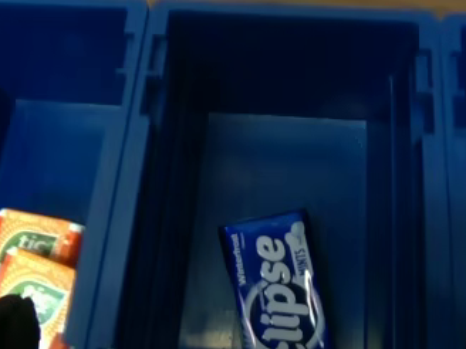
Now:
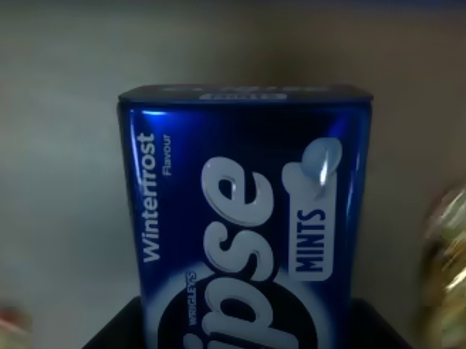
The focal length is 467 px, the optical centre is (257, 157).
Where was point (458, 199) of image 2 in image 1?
out of view
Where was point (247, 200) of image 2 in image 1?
moved
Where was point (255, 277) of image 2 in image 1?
moved
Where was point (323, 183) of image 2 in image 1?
moved
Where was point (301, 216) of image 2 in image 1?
moved
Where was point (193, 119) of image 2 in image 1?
moved
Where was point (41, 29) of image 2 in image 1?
out of view
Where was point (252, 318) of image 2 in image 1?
moved
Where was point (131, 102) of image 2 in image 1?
on the gripper
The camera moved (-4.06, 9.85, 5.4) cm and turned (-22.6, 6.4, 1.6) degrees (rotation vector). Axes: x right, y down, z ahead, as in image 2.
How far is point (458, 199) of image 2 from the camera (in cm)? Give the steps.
Same point in image 1: out of view, so can't triangulate
Estimated depth ~ 17.3 cm
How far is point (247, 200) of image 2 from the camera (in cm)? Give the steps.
Same point in image 1: it moved, so can't triangulate
Estimated depth ~ 6.6 cm
